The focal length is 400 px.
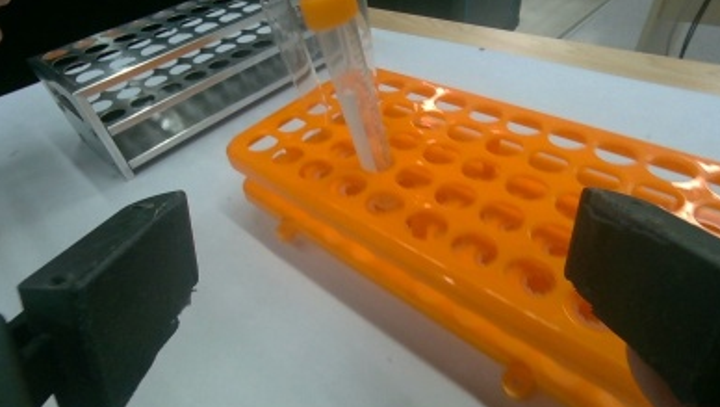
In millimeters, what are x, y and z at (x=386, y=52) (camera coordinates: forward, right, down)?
(419, 28, -155)

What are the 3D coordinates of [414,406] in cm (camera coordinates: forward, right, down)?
(16.4, 2.2, 8.3)

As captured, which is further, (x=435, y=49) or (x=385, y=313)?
(x=435, y=49)

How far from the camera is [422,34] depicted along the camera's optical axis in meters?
0.497

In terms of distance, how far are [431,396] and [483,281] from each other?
0.188 feet

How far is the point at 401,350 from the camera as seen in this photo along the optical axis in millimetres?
182

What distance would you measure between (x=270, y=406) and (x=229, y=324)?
0.161 ft

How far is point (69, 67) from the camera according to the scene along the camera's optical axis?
0.935ft

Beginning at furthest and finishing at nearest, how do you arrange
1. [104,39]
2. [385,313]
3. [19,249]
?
[104,39]
[19,249]
[385,313]

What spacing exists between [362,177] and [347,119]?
2.9 cm

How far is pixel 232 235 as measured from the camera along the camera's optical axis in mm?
247

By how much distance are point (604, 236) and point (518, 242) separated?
7.9 cm

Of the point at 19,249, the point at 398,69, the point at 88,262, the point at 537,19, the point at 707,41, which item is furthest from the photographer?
the point at 537,19

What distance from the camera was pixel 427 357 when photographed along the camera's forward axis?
17.9 cm

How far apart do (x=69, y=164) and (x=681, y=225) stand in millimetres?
392

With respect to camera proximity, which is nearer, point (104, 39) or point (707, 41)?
point (104, 39)

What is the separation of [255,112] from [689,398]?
34.3cm

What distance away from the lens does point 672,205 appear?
0.553 ft

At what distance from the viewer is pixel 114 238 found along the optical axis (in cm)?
6.9

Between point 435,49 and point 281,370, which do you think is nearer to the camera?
point 281,370

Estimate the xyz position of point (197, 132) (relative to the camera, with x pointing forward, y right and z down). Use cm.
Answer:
(34.1, -13.8, -6.0)

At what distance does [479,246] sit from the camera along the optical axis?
6.36 inches

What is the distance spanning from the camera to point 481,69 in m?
0.370
